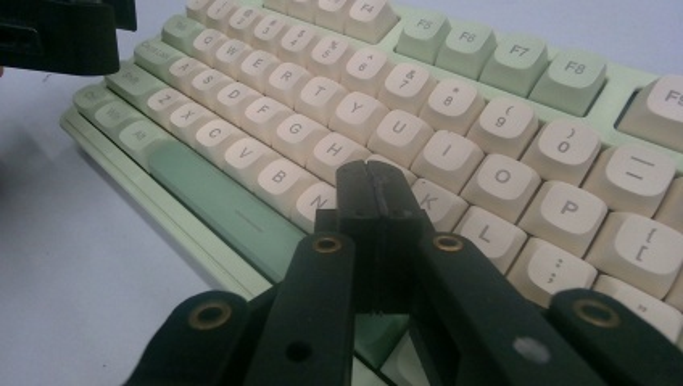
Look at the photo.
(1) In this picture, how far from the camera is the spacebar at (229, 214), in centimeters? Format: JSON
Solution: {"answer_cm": 11.8}
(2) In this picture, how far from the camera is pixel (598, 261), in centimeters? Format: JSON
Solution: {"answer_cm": 9.1}
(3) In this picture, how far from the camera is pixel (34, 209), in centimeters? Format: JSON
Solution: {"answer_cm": 16.9}
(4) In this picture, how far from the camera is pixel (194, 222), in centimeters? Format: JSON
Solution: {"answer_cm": 12.5}
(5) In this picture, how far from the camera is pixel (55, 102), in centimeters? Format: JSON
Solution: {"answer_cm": 21.2}
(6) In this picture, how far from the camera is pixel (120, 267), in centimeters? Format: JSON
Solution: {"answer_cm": 14.5}
